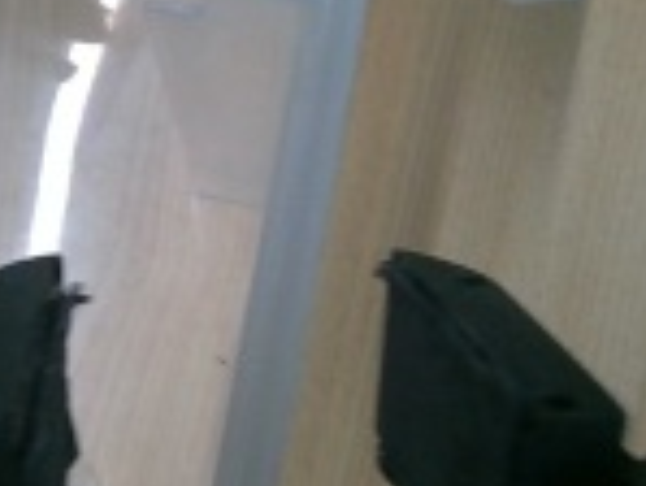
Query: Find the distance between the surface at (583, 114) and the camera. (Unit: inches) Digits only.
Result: 8.1
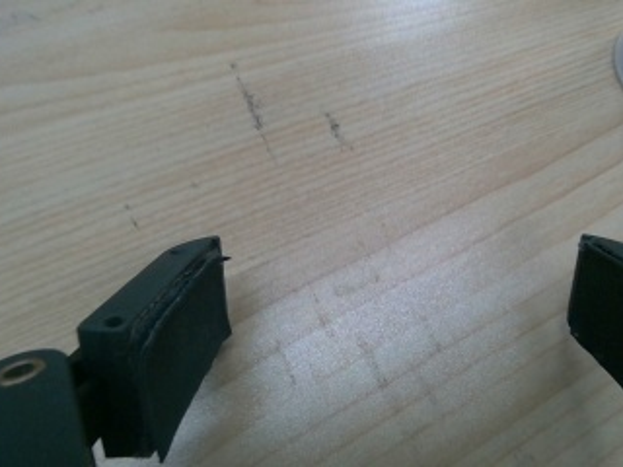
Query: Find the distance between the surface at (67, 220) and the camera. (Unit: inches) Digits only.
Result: 4.9
